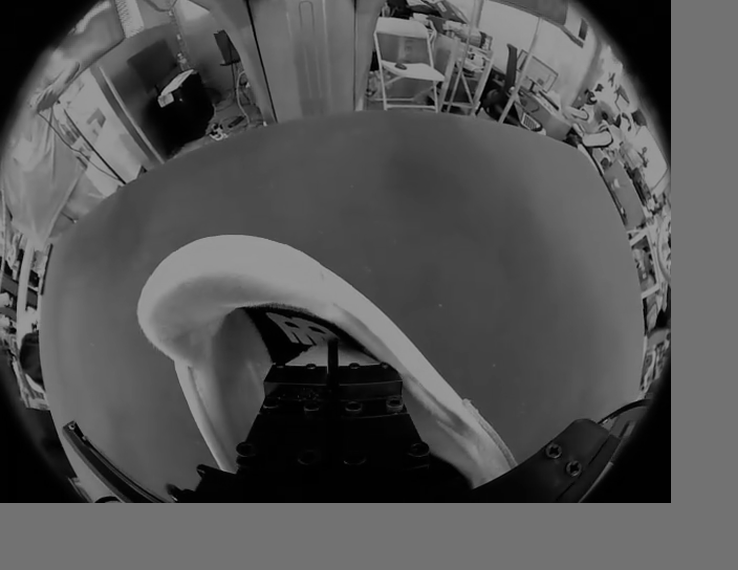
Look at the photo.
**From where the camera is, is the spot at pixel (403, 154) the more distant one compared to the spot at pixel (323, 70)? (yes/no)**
No.

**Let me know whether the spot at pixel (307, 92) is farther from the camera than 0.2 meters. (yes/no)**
Yes.

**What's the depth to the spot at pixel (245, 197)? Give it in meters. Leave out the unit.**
0.192

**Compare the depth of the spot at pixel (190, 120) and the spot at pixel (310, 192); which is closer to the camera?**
spot at pixel (310, 192)

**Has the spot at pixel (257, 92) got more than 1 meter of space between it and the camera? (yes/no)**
No.

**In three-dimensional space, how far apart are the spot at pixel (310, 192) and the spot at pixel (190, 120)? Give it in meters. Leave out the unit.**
1.883

